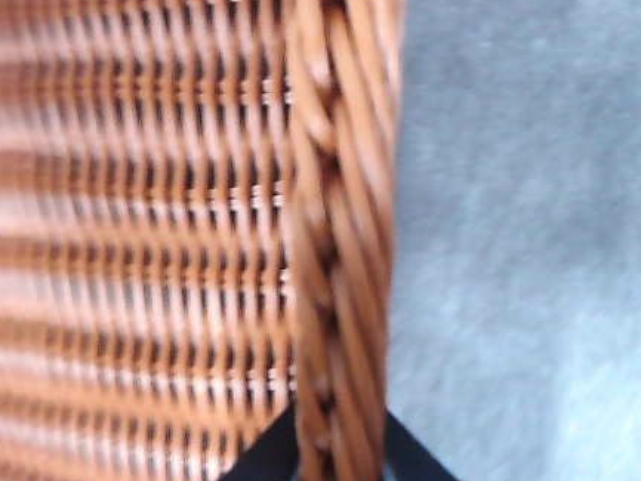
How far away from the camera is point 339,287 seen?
0.314 ft

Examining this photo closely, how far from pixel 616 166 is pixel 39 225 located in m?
0.14

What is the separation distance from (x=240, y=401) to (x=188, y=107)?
0.07 meters

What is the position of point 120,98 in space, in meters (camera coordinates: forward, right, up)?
(0.161, -0.047, 0.033)

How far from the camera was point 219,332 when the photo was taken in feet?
0.52

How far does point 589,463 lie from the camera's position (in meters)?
0.15

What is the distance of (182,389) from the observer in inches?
6.39

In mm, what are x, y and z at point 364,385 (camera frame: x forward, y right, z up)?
(95, 6, -21)

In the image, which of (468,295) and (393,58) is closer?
(393,58)

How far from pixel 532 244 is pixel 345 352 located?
0.235 feet

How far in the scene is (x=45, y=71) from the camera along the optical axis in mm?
166

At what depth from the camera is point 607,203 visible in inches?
5.67

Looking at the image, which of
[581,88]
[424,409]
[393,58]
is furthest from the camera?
[424,409]

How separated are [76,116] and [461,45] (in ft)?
0.30

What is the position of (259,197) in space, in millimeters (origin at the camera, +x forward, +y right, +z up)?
(152, -14, 10)

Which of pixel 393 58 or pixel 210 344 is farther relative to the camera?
pixel 210 344

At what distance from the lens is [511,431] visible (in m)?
0.16

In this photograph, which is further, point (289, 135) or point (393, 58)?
point (289, 135)

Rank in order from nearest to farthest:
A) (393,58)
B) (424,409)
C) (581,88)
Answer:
(393,58)
(581,88)
(424,409)

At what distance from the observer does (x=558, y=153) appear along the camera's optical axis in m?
0.14

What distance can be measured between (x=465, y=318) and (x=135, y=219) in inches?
3.25

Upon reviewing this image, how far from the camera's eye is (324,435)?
0.10 metres

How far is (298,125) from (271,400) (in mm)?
82
